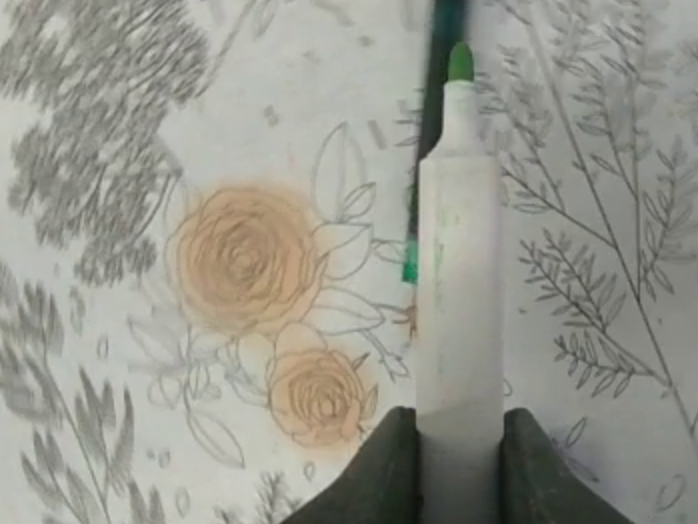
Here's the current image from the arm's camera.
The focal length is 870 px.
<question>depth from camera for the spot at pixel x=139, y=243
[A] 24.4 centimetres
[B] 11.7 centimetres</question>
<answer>[A] 24.4 centimetres</answer>
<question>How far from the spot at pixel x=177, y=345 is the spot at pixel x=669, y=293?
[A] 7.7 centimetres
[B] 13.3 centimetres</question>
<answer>[B] 13.3 centimetres</answer>
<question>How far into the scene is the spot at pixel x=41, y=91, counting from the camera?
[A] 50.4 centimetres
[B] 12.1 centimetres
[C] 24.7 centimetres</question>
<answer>[C] 24.7 centimetres</answer>
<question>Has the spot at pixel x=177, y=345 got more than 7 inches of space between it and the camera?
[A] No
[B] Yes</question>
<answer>[B] Yes</answer>
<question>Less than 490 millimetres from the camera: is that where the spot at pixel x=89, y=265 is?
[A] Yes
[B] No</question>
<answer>[A] Yes</answer>
